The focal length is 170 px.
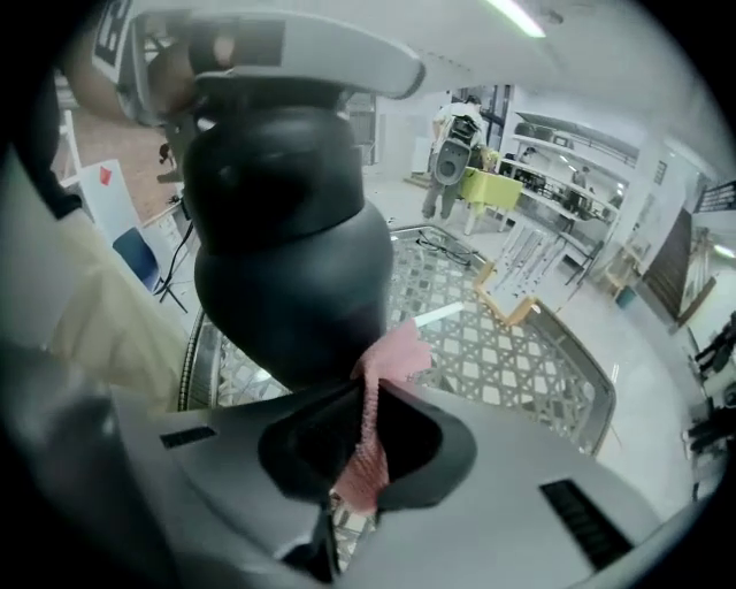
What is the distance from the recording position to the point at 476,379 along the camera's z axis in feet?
0.631

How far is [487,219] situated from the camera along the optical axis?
7.948ft

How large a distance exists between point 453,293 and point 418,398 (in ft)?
0.839

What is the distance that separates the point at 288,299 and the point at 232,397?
0.679 feet

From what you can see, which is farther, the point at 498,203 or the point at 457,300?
the point at 498,203

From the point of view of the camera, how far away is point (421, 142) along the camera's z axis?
147.59 inches

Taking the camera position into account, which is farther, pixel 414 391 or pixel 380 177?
pixel 380 177

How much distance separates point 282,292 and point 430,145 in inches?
232.85

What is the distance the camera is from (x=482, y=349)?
0.730 ft

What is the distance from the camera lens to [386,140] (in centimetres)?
355.7

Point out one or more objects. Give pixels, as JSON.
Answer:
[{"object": "kettle", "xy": [289, 231]}, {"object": "pink cloth", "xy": [370, 443]}]

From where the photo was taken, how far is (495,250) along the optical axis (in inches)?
67.20

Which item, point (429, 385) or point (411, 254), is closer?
point (429, 385)

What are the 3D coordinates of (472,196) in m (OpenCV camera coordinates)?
(1.083, -1.080, 1.589)

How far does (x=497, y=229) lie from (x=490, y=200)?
77.5 centimetres

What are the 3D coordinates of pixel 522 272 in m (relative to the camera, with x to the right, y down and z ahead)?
(0.226, -0.035, 0.213)

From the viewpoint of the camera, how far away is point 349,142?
8.7 cm

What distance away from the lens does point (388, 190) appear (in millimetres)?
3430
